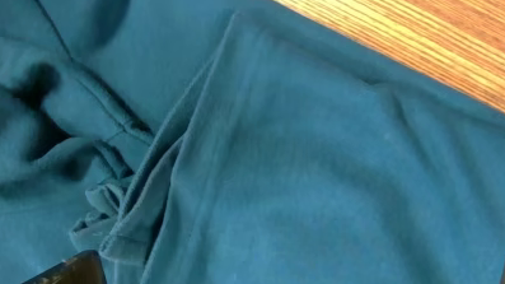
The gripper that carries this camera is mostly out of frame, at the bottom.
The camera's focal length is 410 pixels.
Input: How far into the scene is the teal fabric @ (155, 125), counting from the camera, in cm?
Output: 22.6 cm
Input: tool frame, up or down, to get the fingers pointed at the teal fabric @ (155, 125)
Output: down
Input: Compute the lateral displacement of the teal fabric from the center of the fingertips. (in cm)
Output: 8.6 cm left
